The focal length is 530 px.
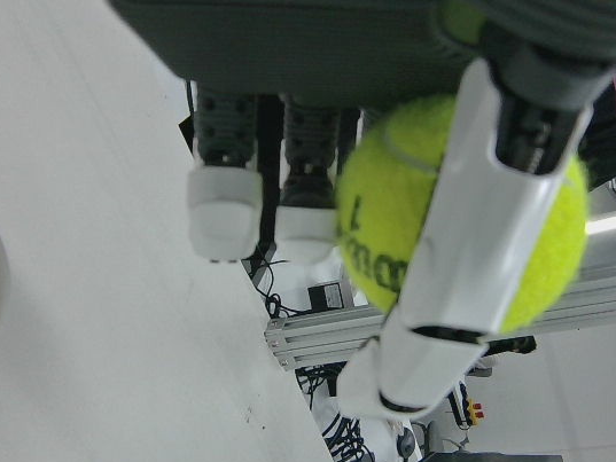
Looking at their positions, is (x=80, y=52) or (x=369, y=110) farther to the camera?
(x=80, y=52)

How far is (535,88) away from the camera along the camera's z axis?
0.070m

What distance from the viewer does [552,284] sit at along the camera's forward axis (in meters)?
0.107

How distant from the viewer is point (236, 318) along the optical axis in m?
0.629

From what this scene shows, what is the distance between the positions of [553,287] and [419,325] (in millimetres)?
34

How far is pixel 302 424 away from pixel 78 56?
53.4cm

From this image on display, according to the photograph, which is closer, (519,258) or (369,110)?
(519,258)

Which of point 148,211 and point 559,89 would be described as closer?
point 559,89

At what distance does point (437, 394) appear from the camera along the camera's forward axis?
10.6 cm

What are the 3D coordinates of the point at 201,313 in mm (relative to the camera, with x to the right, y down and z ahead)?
(-112, 87, 562)

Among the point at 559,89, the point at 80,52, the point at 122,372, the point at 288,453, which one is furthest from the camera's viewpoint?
the point at 288,453

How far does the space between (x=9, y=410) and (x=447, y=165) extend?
352 mm

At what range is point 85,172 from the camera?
1.469 ft

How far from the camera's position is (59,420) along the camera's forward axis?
1.208 feet

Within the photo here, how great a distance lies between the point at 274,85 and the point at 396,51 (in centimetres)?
2.4

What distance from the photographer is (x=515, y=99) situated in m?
0.072

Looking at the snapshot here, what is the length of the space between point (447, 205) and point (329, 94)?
0.113ft

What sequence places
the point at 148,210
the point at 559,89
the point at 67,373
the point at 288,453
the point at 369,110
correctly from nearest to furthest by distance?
the point at 559,89 → the point at 369,110 → the point at 67,373 → the point at 148,210 → the point at 288,453

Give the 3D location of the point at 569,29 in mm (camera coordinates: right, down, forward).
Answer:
(30, -23, 59)

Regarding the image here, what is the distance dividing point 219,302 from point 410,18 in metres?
0.548

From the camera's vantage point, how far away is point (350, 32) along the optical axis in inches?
3.23

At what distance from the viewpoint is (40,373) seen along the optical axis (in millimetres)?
363

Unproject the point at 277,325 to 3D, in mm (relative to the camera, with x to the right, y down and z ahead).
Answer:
(-40, 122, 688)
